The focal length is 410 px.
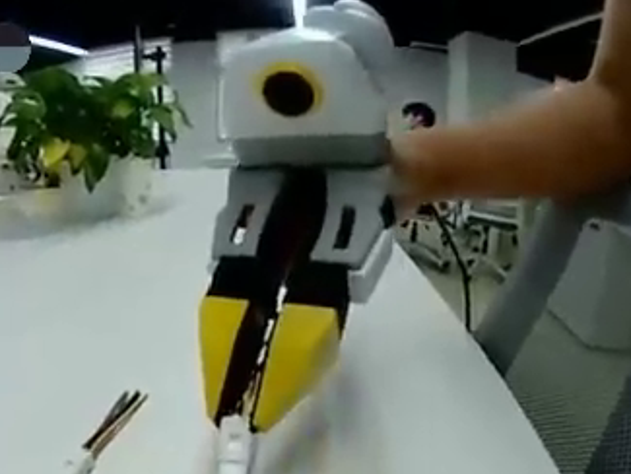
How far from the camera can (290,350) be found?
0.138 m

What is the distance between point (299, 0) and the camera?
409.4 cm

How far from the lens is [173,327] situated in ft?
1.014

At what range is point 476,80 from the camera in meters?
4.636

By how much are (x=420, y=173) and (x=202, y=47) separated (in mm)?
5646

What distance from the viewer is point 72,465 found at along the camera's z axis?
0.141m

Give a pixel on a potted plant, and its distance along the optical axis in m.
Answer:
[80, 121], 0.626 m

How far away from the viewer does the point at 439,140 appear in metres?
0.275

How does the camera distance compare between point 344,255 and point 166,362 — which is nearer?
point 344,255

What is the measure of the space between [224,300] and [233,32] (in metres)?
5.802

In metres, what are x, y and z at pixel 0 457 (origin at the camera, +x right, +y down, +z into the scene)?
(-0.159, 0.108, 0.141)

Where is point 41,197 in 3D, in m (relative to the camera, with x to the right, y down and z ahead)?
(-0.500, -0.095, 0.642)

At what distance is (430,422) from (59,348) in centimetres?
26.6

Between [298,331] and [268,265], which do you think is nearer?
[298,331]

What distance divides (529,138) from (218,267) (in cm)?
24.5

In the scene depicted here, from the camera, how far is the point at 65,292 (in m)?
0.364

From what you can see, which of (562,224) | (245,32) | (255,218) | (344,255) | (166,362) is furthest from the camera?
(245,32)

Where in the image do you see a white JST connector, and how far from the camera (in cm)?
(233, 455), 11.9 cm

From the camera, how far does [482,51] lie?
179.15 inches
